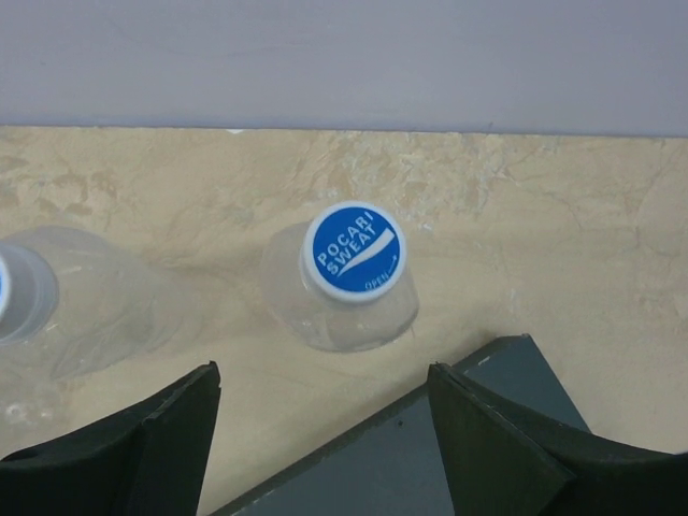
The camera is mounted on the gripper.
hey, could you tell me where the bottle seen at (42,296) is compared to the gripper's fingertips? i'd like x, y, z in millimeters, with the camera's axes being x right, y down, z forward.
(-86, -26, -5)
